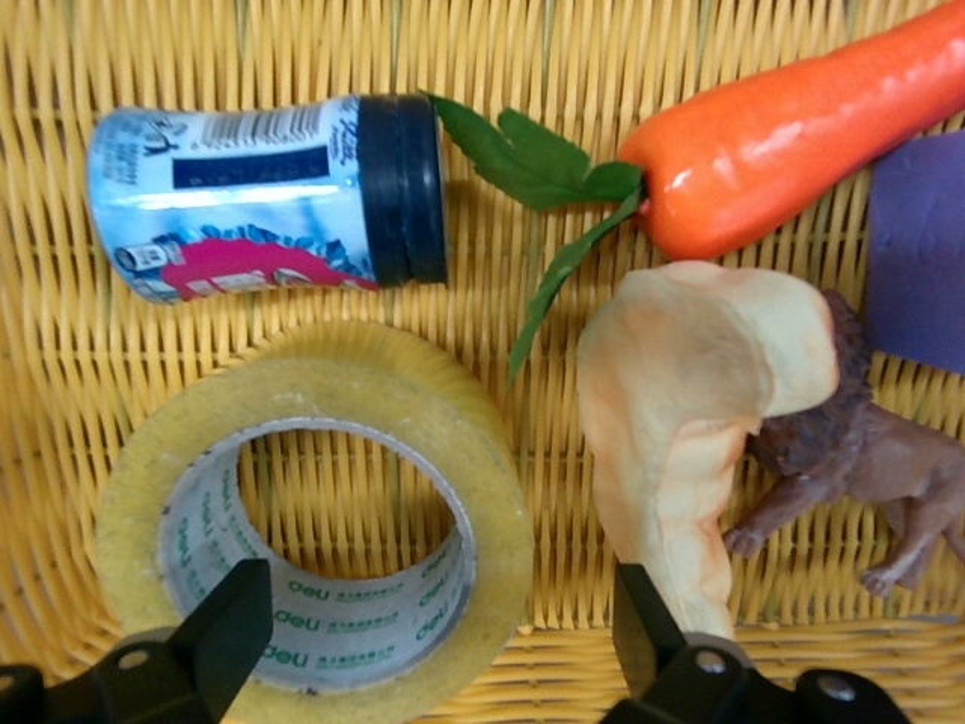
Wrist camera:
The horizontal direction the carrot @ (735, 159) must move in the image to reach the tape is left.
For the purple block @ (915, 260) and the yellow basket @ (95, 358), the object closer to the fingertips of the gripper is the yellow basket.
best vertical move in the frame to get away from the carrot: down
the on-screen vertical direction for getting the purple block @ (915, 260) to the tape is down
